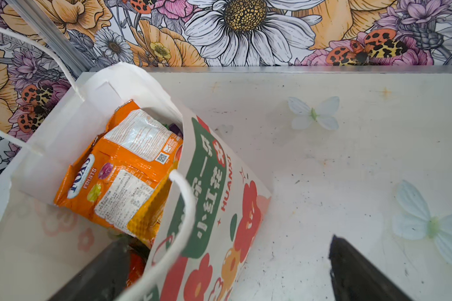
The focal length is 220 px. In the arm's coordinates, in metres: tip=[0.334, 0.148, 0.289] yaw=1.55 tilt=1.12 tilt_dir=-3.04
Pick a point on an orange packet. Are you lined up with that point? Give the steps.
Orange packet: at (120, 183)
Spot straight below the gripper: (273, 286)
Offset right in the image ≈ -0.139 m
Offset up in the image ≈ 0.079 m
Image right, in the arm's axes = (cos(yaw), sin(yaw)) = (cos(1.55), sin(1.55)) = (0.021, 1.000)
Image up, in the arm's axes = (-sin(yaw), cos(yaw)) = (-1.000, 0.021)
Move = offset right · image right + offset up · image up = -0.139 · (0.021, 1.000) + 0.079 · (-1.000, 0.021) = (-0.082, -0.137) m
New position = tip + move = (0.334, 0.148) + (-0.082, -0.137) = (0.252, 0.011) m
Length of the move = √((-0.082)² + (-0.137)²) = 0.160 m
Lined up (within 0.02 m)? 0.160 ≥ 0.02, so no
